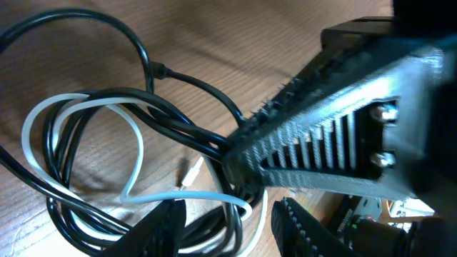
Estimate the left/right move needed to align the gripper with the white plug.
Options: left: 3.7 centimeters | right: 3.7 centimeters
left: 3.7 centimeters
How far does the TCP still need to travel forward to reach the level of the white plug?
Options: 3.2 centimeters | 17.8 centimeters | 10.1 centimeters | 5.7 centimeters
10.1 centimeters
